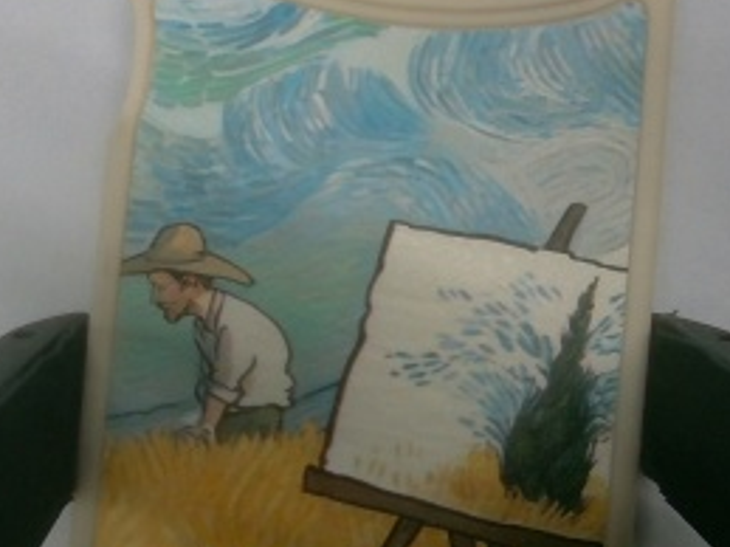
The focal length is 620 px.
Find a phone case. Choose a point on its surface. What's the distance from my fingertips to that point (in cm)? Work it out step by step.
Where the fingertips would meet: pixel (354, 331), depth ~ 11.2 cm
Phone case: pixel (370, 317), depth ~ 7.5 cm
Ahead = object depth - fingertip depth = 7.5 - 11.2 = -3.7 cm
Right of the fingertips ~ -0.1 cm
Down from the fingertips ~ -0.4 cm
Total distance = sqrt(ahead**2 + right**2 + down**2) = sqrt((-3.7)**2 + (-0.1)**2 + (-0.4)**2) = 3.7 cm
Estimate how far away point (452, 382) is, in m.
0.07
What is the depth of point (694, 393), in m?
0.07
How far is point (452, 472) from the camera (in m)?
0.08
